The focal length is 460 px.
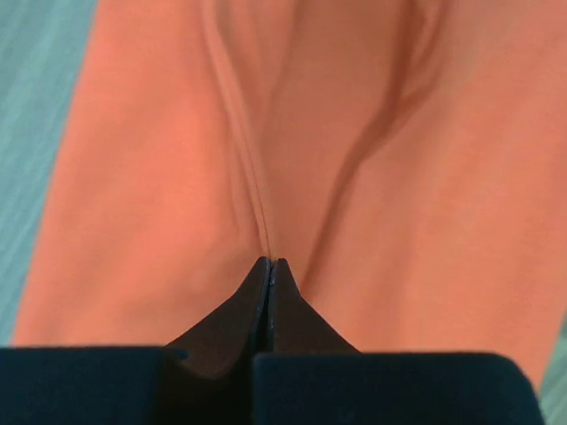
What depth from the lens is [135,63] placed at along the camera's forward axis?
0.173m

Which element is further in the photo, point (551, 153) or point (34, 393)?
point (551, 153)

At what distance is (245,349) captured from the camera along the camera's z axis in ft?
0.252

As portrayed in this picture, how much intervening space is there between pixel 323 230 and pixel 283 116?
0.157ft

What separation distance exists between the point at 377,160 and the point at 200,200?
2.82 inches

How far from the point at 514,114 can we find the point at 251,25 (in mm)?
112

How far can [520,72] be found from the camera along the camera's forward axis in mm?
185

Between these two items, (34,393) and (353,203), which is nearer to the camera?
(34,393)

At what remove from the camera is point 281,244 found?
0.185 meters

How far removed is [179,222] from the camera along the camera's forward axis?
180mm

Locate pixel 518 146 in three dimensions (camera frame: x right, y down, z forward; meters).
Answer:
(0.097, -0.027, 0.188)

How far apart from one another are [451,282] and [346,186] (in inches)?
2.39

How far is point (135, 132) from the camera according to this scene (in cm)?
17.6

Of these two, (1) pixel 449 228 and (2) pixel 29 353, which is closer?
(2) pixel 29 353

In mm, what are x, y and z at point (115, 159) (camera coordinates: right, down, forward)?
(-64, -20, 177)

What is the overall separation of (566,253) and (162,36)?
18.9cm

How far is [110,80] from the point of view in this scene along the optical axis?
17.3 centimetres

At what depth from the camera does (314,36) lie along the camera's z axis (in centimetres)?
17.8

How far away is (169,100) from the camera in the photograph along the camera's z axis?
0.175 metres

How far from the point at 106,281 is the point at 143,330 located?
0.024m

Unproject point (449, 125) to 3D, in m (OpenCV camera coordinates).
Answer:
(0.067, -0.035, 0.183)

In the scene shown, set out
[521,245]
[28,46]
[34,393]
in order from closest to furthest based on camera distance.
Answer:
[34,393], [28,46], [521,245]

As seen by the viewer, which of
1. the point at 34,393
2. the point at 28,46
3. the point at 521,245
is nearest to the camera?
the point at 34,393
